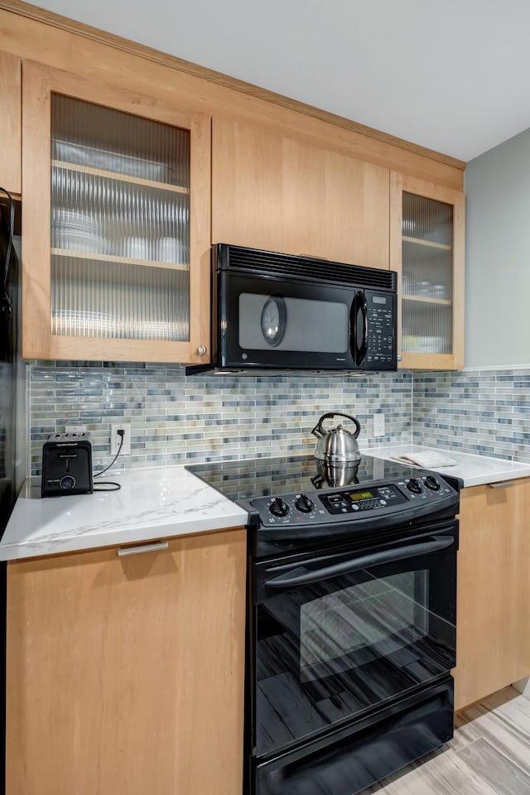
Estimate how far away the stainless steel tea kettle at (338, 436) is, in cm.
191.0
